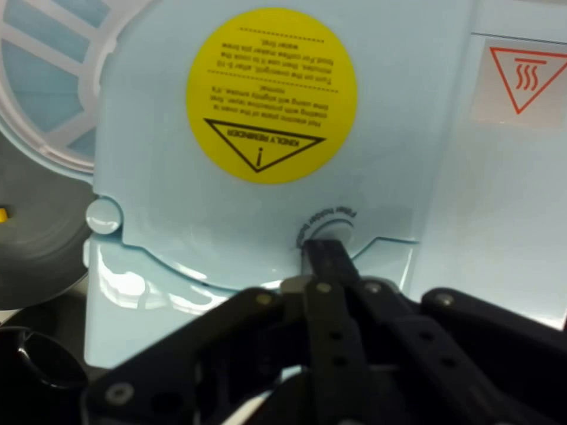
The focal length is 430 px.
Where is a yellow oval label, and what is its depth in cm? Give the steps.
Position in the image: (271, 86)
Endpoints: (186, 96), (357, 96)
Span in pixels = 357 - 186 = 171 px
Physical span: about 6.5 cm
Distance from the camera = focal length * physical span / span in pixels = 430 * 6.5 / 171 = 16.3 cm
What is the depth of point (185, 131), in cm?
17.0
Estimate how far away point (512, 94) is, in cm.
16.3
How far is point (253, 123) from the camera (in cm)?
16.7
